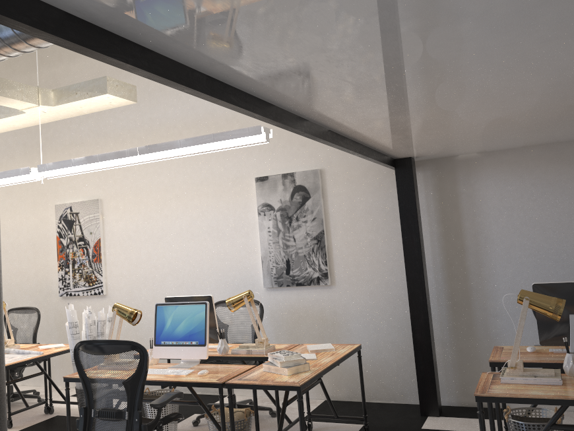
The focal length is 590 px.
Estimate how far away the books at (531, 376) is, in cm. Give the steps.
Opposite edges: (500, 375), (561, 376)
Physical size ≈ 33.9 cm
Size in the image = √((561 - 500)² + (376 - 375)²) = 61 px
Depth = focal length · physical size / size in the image = 590 · 33.9 / 61 = 327.9 cm
